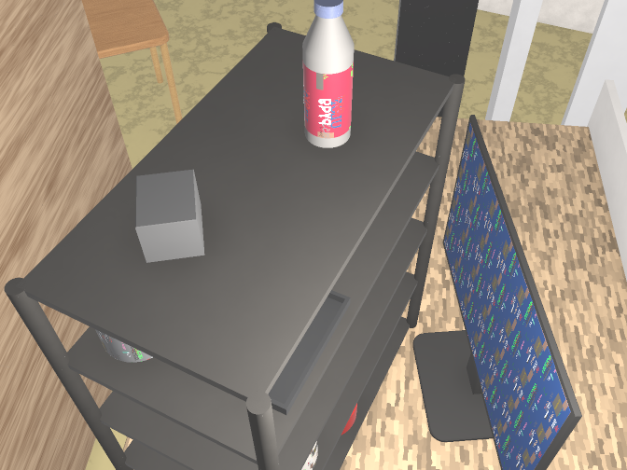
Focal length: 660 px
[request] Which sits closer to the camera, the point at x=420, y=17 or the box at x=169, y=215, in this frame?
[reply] box at x=169, y=215
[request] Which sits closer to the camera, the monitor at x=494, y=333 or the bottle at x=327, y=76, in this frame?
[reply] bottle
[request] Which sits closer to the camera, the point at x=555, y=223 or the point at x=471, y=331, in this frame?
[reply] point at x=471, y=331
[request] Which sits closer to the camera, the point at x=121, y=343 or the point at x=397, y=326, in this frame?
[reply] point at x=121, y=343
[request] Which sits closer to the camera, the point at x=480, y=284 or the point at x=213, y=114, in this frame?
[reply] point at x=213, y=114
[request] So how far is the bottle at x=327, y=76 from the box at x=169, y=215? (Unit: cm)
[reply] 22
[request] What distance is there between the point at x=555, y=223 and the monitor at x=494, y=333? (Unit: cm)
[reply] 57
